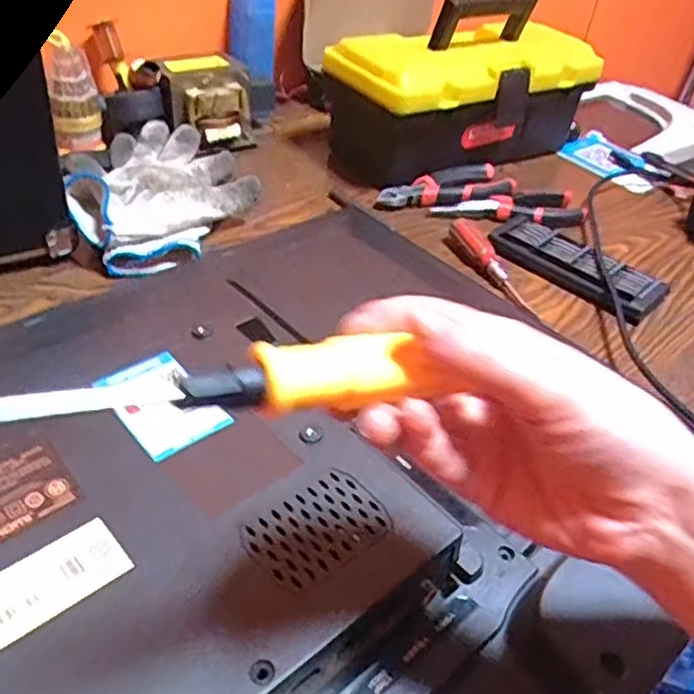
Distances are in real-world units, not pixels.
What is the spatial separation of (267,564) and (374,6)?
2.367 ft

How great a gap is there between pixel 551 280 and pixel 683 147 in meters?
0.557

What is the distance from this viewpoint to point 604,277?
59.4 cm

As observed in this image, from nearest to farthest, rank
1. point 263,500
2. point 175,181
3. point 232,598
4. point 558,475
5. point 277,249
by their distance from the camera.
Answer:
point 558,475
point 232,598
point 263,500
point 277,249
point 175,181

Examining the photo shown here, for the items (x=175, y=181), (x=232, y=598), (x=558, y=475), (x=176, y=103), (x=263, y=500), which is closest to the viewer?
(x=558, y=475)

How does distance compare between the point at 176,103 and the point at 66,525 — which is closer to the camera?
the point at 66,525

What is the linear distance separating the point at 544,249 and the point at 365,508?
386 mm

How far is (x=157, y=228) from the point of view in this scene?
561 mm

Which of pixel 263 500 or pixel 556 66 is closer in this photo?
pixel 263 500

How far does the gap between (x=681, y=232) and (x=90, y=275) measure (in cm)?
56.3

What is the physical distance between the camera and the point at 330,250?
0.550 meters

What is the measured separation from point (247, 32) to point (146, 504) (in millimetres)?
602

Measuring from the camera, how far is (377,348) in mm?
205

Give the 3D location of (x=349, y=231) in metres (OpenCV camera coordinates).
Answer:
(0.002, -0.097, 0.574)

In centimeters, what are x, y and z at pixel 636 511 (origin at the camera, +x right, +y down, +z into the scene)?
(9.0, 5.1, 21.3)

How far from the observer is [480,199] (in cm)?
68.6

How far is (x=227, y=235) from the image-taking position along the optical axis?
0.605 m

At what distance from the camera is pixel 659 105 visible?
1108 millimetres

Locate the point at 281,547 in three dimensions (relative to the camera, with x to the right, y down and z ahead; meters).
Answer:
(-0.028, 0.086, 0.295)

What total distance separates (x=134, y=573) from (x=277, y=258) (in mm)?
311

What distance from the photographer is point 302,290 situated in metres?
0.530

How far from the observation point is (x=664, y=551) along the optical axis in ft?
0.720

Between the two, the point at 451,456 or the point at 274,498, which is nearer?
the point at 451,456
